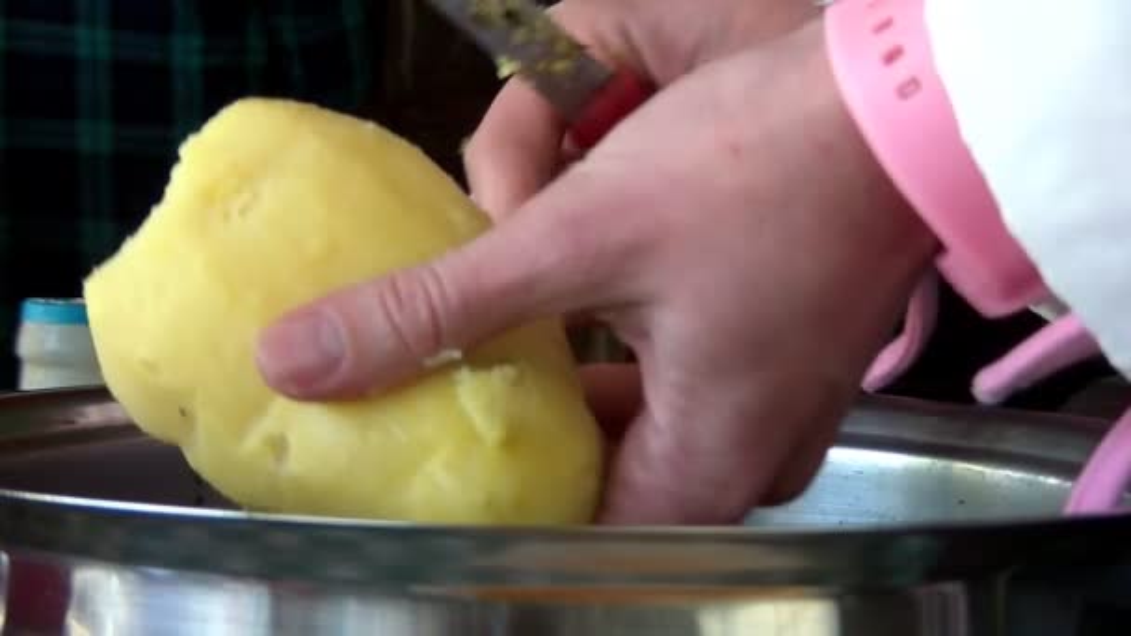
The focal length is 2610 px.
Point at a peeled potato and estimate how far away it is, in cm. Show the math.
Pixel: (287, 255)
Opposite edges: (157, 207), (588, 519)
Apparent size = √((588 − 157)² + (519 − 207)²) = 532 px
Real size ≈ 10.5 cm
Depth = focal length × real size / apparent size = 2610 × 10.5 / 532 = 51.5 cm
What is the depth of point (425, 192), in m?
0.538
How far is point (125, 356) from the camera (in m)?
0.521
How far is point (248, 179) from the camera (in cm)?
52.7
